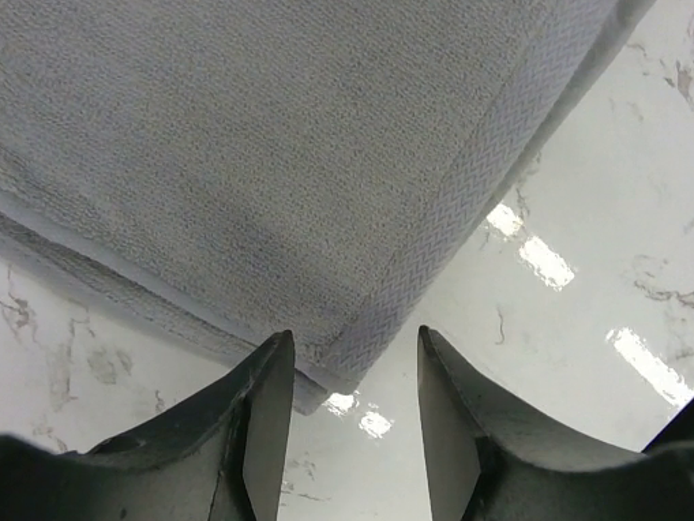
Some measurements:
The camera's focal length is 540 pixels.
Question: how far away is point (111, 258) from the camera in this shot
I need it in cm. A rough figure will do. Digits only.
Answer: 16

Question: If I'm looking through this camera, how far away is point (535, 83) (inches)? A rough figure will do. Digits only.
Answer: 6

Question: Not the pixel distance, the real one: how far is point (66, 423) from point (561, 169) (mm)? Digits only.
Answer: 179

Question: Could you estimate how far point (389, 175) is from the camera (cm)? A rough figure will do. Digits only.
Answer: 17

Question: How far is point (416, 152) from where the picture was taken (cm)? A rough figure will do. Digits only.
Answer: 16

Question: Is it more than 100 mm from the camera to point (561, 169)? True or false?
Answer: True.

